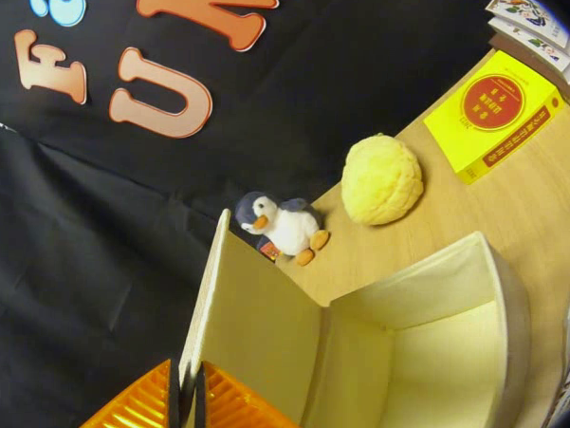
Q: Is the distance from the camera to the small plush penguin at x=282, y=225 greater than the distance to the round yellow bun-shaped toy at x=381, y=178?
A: Yep.
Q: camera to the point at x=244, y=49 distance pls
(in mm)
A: Approx. 645 mm.
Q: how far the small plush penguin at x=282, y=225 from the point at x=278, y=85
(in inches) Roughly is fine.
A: Approx. 16 in.
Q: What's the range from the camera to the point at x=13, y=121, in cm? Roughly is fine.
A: Approx. 81 cm.
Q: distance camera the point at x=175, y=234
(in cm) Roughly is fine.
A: Approx. 112 cm.
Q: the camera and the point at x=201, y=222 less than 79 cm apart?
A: Nope.
